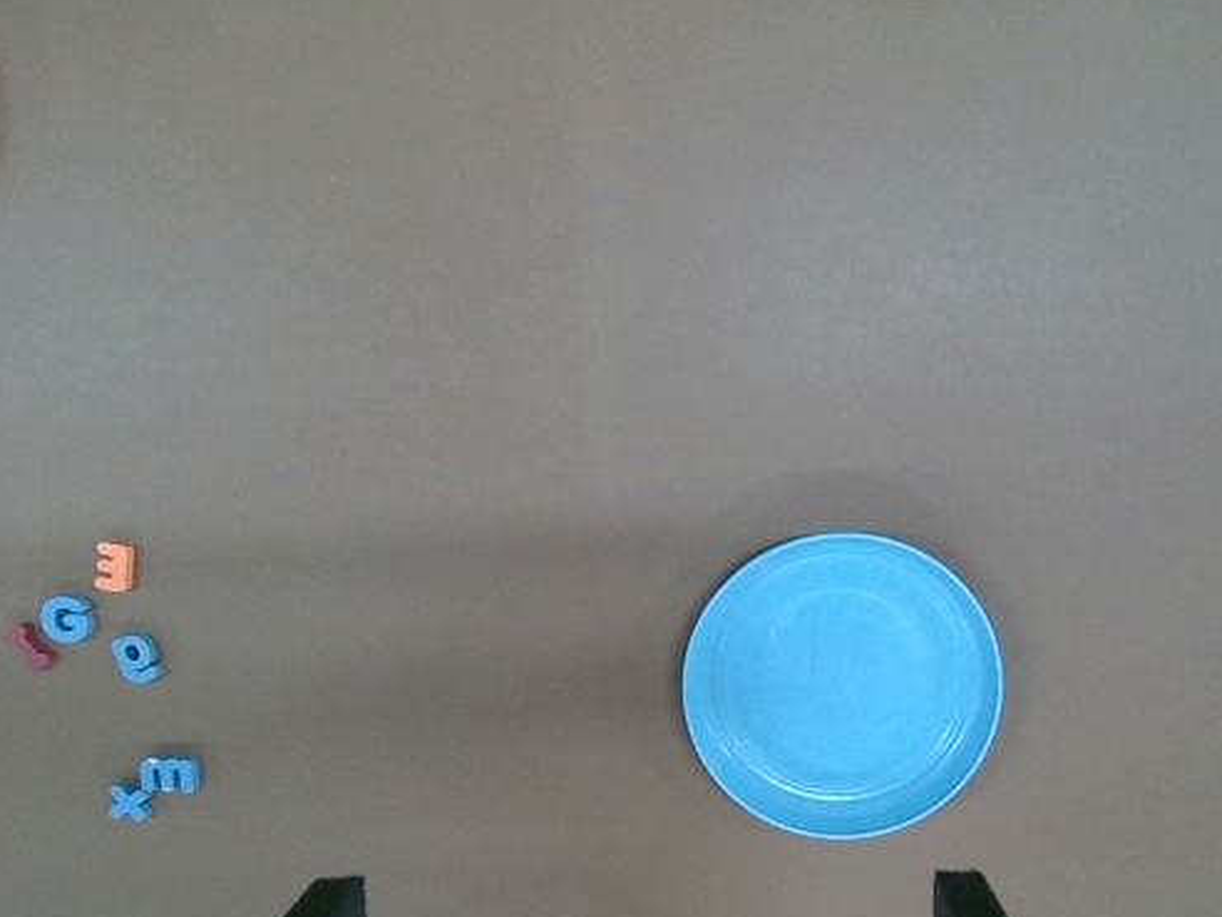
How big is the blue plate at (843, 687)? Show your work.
Actual span: about 19.7 cm
Opposite edges: (684, 687), (1002, 687)
Span in pixels = 1002 - 684 = 318 px
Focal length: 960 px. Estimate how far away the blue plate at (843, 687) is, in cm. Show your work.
Distance = focal length * actual span / span in pixels = 960 * 19.7 / 318 = 59.5 cm
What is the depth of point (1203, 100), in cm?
55.2
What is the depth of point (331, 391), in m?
0.603
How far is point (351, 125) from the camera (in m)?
0.577
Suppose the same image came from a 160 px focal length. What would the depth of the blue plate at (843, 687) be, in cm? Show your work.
Distance = focal length * actual span / span in pixels = 160 * 19.7 / 318 = 9.9 cm
